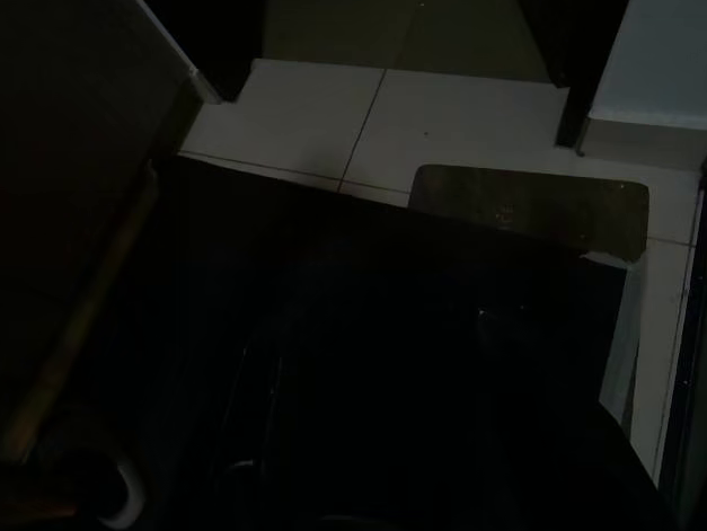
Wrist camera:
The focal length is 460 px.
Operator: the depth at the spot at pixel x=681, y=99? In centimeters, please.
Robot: The depth is 65.5 cm.
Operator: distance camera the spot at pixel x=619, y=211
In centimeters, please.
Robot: It's 76.8 cm away.
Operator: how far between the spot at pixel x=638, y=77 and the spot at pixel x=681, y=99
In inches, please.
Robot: Straight line: 3.0 in.
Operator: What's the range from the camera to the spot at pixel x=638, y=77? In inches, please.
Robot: 25.3 in from the camera.
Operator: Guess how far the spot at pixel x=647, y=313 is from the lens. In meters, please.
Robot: I'd estimate 0.706 m.
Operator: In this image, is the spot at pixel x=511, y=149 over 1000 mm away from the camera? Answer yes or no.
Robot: no
